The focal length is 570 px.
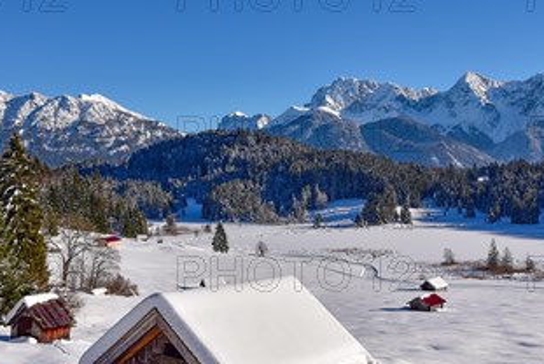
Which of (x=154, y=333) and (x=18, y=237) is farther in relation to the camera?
(x=18, y=237)

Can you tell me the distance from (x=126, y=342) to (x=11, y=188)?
113 ft

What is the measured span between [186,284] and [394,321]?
3307 cm

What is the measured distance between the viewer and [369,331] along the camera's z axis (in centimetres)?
4185

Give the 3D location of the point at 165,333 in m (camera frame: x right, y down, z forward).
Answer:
(-2.19, 3.21, 12.48)

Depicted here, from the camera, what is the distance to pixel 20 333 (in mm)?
32396

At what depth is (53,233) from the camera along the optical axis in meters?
56.4

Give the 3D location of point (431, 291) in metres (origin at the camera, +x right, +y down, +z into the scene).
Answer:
(18.34, 12.57, 63.53)

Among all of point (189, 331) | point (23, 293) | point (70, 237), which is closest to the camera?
point (189, 331)

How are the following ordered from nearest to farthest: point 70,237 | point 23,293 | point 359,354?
point 359,354 → point 23,293 → point 70,237

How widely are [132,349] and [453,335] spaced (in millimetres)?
30432

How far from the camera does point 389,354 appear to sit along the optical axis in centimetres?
3040

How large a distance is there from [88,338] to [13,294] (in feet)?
24.9

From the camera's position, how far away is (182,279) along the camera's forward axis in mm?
77766

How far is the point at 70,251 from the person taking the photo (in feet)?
180

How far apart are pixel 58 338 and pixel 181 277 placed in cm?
4665

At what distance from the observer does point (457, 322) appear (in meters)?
45.2

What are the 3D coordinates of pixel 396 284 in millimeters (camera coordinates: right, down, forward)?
(17267, 14152, 77049)

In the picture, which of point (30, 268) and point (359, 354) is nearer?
point (359, 354)

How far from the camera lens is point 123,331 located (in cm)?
1321

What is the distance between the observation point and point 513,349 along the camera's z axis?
32638 mm

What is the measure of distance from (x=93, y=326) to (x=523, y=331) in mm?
30626

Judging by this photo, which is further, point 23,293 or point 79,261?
point 79,261
